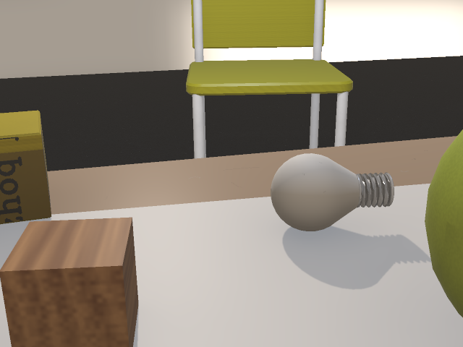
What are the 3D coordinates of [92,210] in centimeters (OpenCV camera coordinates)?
(-6.2, 1.6, 25.2)

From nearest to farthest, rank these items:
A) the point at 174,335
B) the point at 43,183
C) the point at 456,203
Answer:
1. the point at 456,203
2. the point at 174,335
3. the point at 43,183

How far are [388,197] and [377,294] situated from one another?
5.2cm

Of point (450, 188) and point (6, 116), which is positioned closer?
point (450, 188)

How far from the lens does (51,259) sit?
0.144m

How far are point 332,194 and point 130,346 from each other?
3.78 inches

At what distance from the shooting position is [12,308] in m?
0.143

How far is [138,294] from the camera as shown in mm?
184

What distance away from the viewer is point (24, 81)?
4.128 meters

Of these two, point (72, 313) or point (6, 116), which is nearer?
point (72, 313)

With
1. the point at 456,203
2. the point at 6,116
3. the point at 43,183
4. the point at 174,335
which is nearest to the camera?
the point at 456,203

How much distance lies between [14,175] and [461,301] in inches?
6.87

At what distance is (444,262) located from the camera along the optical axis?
0.141 metres

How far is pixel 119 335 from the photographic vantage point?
0.148 meters

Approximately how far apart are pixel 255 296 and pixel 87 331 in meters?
0.058

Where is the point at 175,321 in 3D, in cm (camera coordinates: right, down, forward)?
(-1.7, 4.4, 17.0)

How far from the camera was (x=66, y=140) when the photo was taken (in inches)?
104.09

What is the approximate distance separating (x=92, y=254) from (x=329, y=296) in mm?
78

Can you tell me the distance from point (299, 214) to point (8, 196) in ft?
0.391

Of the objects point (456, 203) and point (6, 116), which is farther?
point (6, 116)

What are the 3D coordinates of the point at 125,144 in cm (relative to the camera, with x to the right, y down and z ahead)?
(-47.8, -12.9, 256.7)

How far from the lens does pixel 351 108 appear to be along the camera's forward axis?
3.217 m

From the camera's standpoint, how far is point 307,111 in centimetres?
314.5
